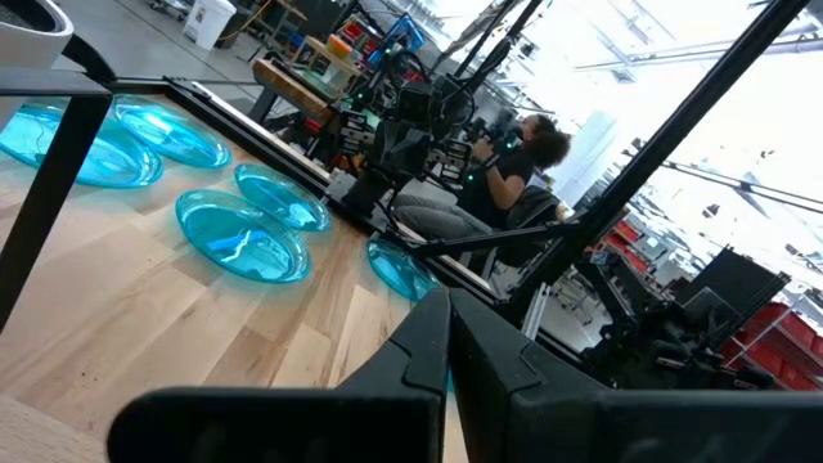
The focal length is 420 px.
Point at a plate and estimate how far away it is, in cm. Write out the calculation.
Pixel: (233, 232)
Endpoints: (177, 198), (303, 276)
Size in pixels = √((303 − 177)² + (276 − 198)²) = 148 px
Actual size ≈ 15.8 cm
Depth = focal length × actual size ÷ size in pixels = 420 × 15.8 ÷ 148 = 44.8 cm
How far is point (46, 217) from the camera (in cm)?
15.0
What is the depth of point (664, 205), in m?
4.76
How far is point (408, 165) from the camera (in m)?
0.55
